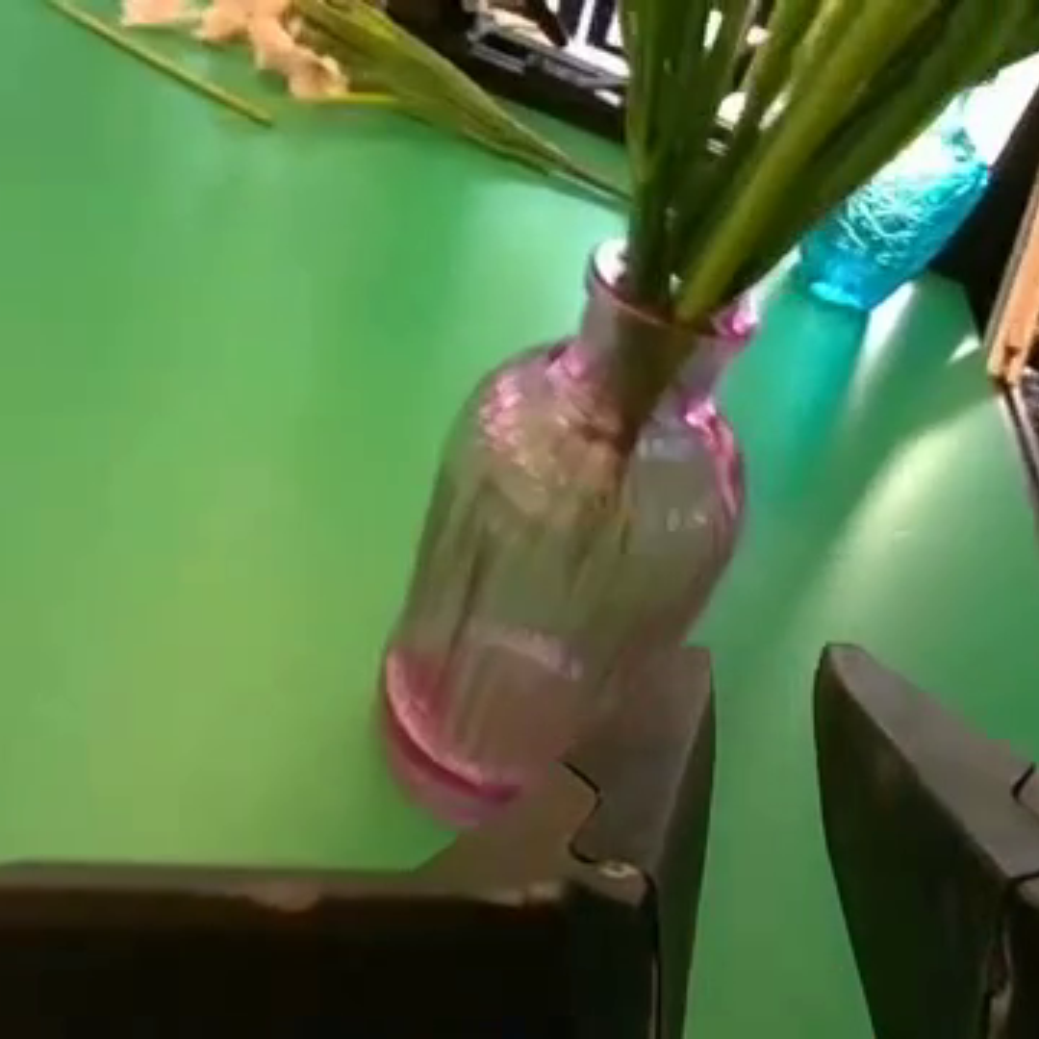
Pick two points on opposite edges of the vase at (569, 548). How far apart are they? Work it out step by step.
Actual span ~ 5.1 cm
Edge pixels: (438, 487), (699, 609)
Span in pixels = sqrt((699 - 438)**2 + (609 - 487)**2) = 288 px
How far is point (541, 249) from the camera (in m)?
0.446
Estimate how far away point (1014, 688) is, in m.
0.331
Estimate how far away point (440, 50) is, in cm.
55.1
